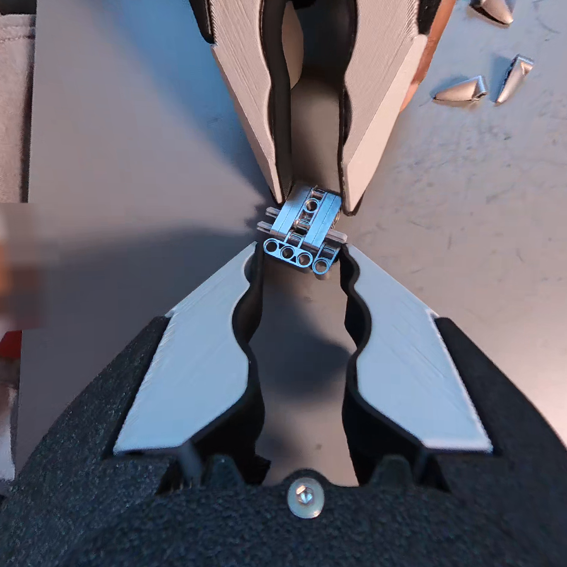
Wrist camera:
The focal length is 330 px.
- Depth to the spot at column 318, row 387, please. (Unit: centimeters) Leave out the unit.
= 14.9
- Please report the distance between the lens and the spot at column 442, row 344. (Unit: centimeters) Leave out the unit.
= 8.3
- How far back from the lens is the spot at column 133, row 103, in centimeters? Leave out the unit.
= 17.0
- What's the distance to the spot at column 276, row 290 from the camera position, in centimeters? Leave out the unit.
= 15.5
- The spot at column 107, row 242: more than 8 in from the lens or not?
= No.
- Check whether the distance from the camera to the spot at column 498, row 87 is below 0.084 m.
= No.
